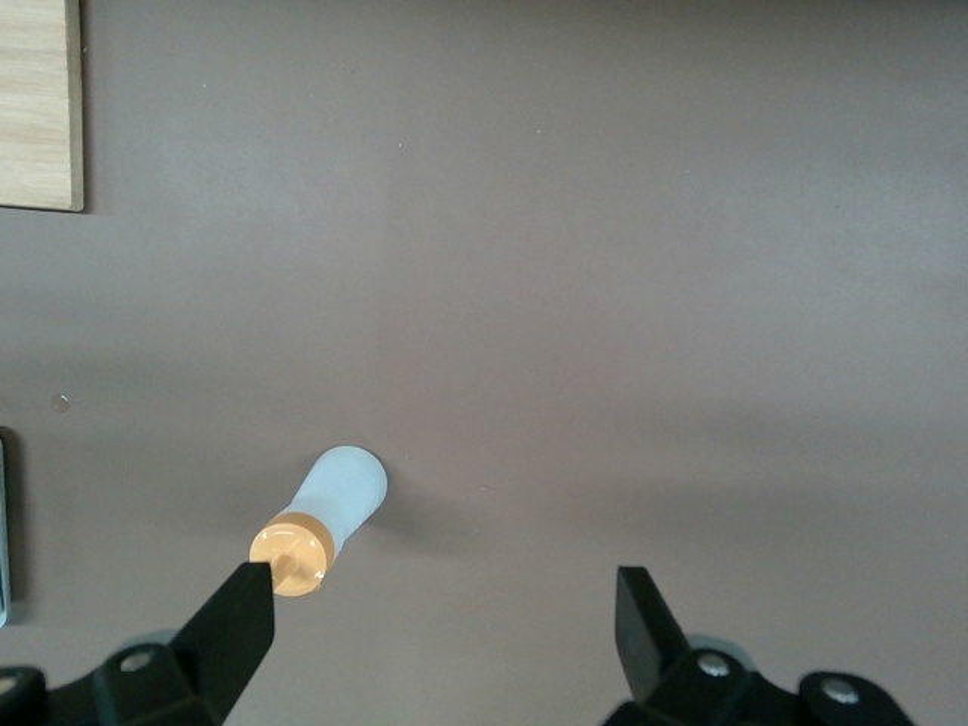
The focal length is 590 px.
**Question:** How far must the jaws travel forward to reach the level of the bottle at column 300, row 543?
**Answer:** 21.2cm

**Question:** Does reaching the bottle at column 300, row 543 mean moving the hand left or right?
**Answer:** left

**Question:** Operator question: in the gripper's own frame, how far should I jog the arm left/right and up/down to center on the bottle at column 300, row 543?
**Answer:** left by 11.0cm, down by 8.2cm

